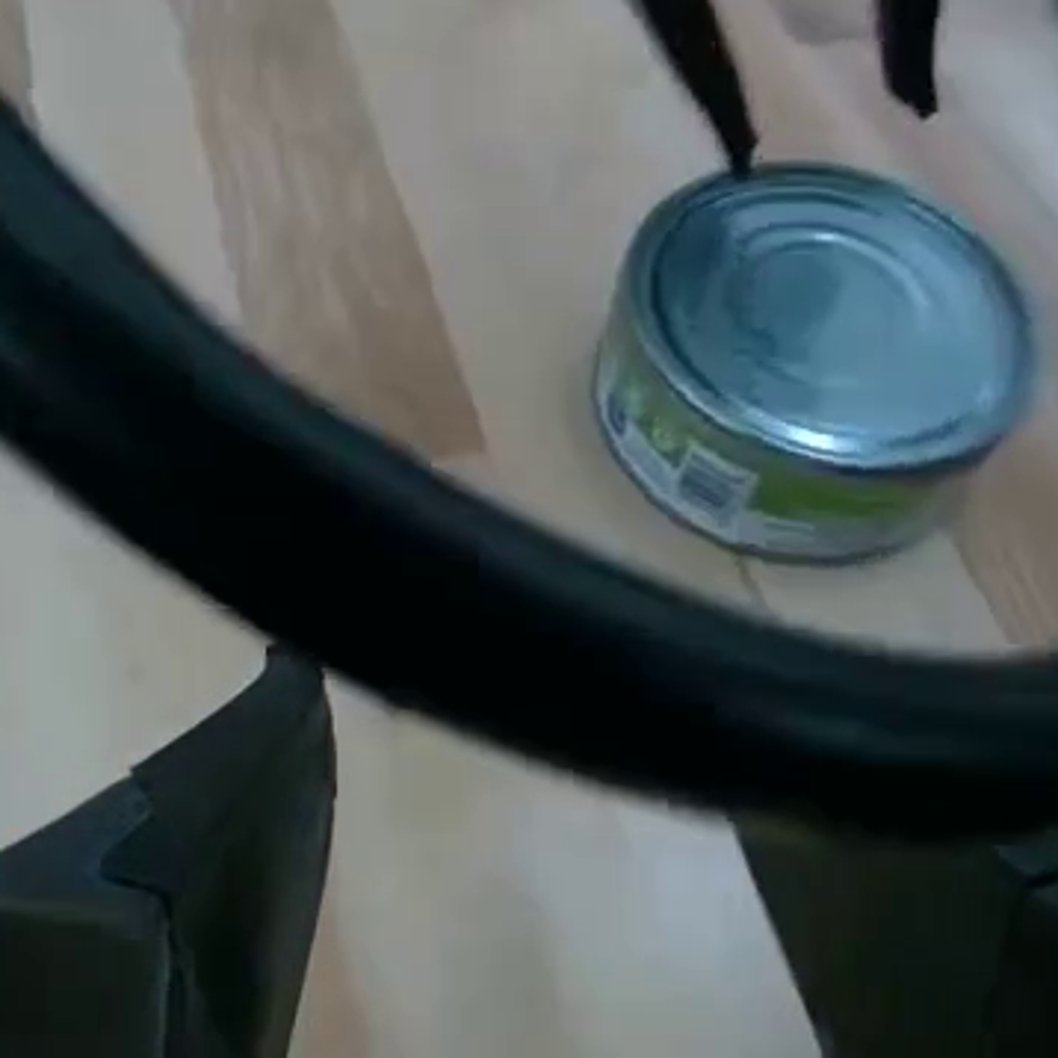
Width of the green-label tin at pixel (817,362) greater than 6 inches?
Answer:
No
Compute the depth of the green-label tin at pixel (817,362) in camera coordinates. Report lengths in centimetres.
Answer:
18.1 centimetres
